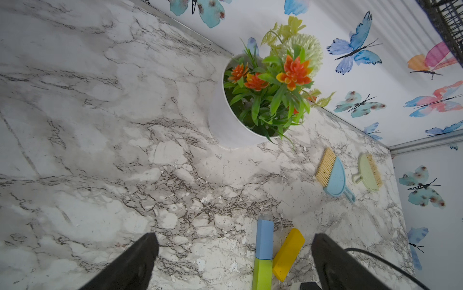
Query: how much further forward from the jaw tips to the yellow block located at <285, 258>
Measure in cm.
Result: 12.5 cm
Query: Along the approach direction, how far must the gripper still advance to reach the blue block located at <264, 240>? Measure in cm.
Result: 13.3 cm
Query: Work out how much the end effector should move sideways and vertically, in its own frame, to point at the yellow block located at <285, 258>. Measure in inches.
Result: 3.9 in to the right, 8.9 in down
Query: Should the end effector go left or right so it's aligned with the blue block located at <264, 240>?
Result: Right
